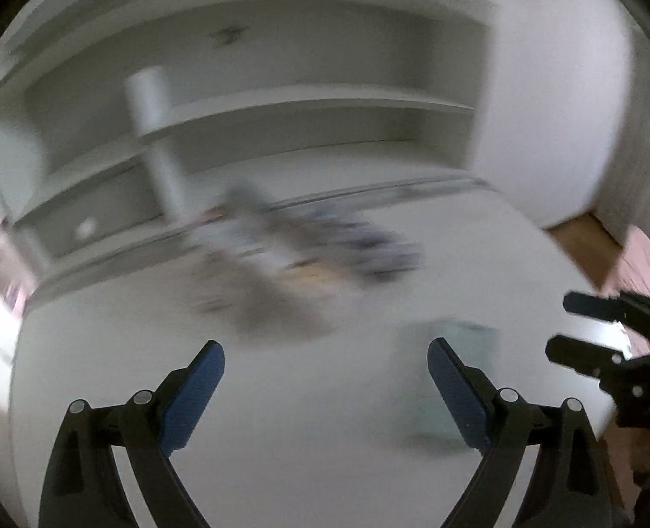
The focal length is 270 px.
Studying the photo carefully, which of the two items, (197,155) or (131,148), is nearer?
(131,148)

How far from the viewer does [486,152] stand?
2.136ft

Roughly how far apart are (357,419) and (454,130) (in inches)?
18.08

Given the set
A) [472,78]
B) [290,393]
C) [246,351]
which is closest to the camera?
[290,393]

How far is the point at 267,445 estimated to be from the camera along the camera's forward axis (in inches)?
5.39

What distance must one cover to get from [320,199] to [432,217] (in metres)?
0.14

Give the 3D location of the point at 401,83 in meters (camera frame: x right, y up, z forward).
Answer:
(0.141, 0.336, 0.394)

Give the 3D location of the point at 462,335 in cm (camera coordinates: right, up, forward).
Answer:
(11.4, -5.9, 19.3)

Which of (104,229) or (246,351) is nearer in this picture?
(246,351)

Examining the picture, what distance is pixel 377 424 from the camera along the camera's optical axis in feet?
0.49

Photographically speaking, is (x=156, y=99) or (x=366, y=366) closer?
(x=366, y=366)

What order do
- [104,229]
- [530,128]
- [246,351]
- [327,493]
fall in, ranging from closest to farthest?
[327,493] → [246,351] → [104,229] → [530,128]

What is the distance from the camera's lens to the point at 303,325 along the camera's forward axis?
0.659 ft

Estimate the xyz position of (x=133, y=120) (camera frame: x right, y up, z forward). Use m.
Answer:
(-0.288, 0.219, 0.278)

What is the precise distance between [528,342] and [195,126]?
15.34 inches

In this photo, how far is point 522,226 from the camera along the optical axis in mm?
308

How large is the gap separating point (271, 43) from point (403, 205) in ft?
1.02

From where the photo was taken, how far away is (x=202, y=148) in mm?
364

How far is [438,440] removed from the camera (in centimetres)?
13.7

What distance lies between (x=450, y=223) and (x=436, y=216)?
0.02 metres

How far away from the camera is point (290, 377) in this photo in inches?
6.74

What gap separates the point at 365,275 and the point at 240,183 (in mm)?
233

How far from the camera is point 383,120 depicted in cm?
44.7
